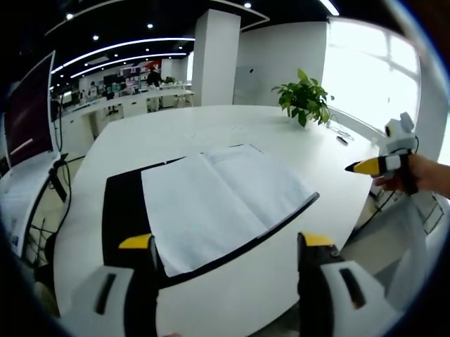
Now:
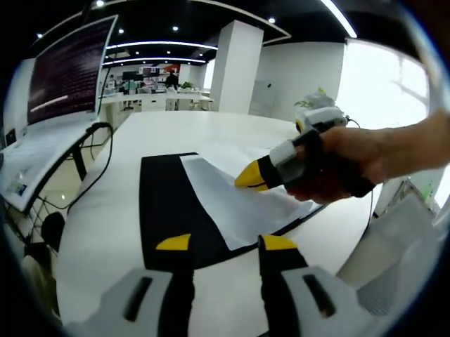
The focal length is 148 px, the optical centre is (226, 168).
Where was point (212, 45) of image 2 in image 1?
[191, 36]
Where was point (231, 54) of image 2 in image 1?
[208, 45]
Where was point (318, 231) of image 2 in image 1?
[281, 249]
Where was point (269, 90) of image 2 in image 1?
[252, 75]
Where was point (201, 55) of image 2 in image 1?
[181, 47]
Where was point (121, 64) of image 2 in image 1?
[102, 68]
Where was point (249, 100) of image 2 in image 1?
[231, 89]
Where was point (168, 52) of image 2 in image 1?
[147, 49]
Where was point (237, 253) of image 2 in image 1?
[180, 277]
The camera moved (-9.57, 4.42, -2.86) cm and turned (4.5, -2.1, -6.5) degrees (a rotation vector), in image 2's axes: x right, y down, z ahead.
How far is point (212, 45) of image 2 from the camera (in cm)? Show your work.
Match in image 1: (191, 36)
Lens distortion: too large to triangulate
Depth by eye ~ 386.2 cm
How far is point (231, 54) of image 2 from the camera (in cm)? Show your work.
Match in image 1: (208, 45)
Lens distortion: too large to triangulate
Depth by eye ~ 224.8 cm
